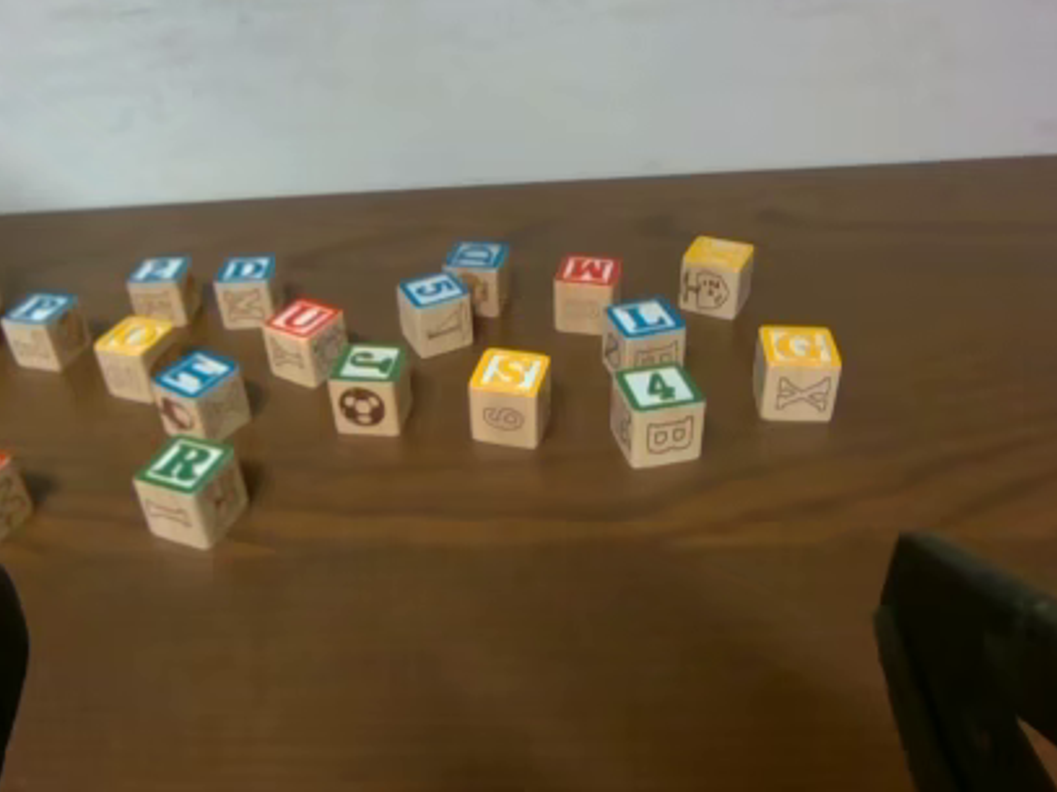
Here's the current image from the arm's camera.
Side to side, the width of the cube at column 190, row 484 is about 4.6 centimeters.
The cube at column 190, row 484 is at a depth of 32.0 centimeters.
